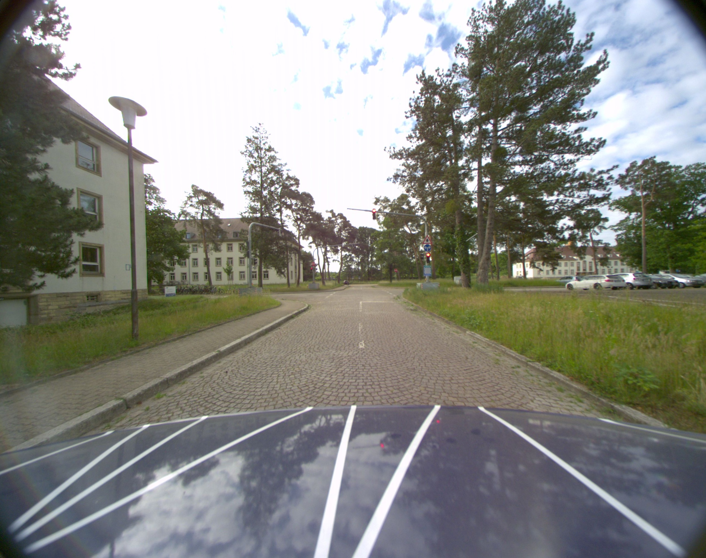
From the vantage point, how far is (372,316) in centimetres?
1076

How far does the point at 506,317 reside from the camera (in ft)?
20.1

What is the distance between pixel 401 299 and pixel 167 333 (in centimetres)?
1549

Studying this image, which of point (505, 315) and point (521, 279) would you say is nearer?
point (505, 315)

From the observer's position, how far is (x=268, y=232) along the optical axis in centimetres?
3754

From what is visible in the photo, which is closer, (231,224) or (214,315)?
(214,315)

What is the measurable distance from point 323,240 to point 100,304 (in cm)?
2781

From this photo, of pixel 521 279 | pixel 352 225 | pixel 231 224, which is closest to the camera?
pixel 521 279

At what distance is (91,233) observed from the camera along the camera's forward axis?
8.43 m

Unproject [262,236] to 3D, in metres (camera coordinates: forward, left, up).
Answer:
(33.32, 12.40, 6.10)

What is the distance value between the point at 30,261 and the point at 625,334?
1561 centimetres

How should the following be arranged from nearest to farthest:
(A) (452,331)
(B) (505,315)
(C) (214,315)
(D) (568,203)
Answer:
(B) (505,315)
(A) (452,331)
(C) (214,315)
(D) (568,203)

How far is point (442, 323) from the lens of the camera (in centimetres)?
918

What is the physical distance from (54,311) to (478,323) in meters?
22.4

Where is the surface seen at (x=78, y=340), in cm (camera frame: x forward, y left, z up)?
(559, 623, -133)

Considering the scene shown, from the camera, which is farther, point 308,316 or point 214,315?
point 308,316

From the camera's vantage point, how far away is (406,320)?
9772 millimetres

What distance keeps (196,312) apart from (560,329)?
12811 millimetres

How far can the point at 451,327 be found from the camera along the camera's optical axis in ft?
27.3

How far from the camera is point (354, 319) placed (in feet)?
32.8

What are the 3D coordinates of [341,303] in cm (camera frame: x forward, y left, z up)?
(1707, 86, -150)

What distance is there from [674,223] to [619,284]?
6731 centimetres

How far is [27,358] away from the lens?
427 centimetres
